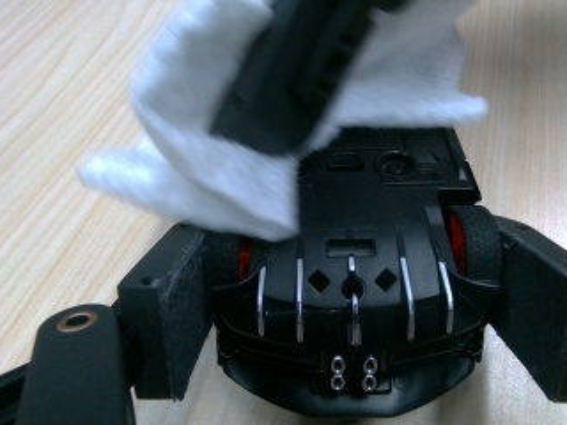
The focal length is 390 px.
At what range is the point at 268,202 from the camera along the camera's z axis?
0.276 feet

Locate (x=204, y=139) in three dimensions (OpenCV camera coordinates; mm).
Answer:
(-15, -14, 77)

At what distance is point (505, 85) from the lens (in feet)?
0.518

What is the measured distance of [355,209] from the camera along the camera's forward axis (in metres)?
0.084

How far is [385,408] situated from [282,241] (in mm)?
40

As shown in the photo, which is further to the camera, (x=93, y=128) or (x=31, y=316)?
(x=93, y=128)

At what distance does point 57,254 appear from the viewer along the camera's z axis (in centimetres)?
15.1

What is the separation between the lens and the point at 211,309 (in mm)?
83

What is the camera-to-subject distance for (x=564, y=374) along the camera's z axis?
62 mm

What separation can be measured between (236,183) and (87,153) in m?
0.126

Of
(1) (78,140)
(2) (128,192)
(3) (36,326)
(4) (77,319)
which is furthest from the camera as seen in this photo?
(1) (78,140)

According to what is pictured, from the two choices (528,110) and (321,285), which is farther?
(528,110)

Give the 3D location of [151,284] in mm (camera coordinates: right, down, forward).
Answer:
(-21, 12, 64)

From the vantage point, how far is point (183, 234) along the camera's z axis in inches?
3.17

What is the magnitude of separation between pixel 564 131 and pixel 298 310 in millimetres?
136

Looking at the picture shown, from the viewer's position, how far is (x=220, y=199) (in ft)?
0.265
